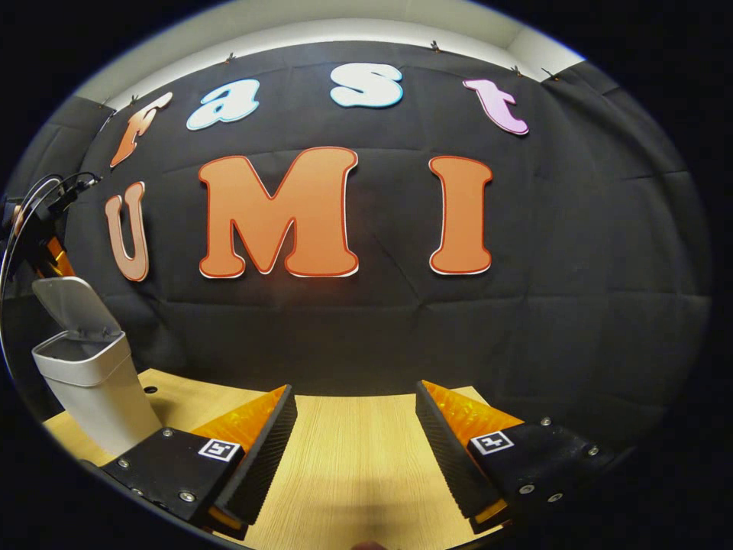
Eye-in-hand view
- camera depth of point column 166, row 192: 45 cm
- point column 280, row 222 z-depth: 49 cm
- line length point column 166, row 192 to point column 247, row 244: 32 cm
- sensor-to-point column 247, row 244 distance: 49 cm
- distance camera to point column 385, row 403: 59 cm
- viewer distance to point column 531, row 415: 66 cm
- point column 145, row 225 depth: 45 cm
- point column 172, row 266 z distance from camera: 48 cm
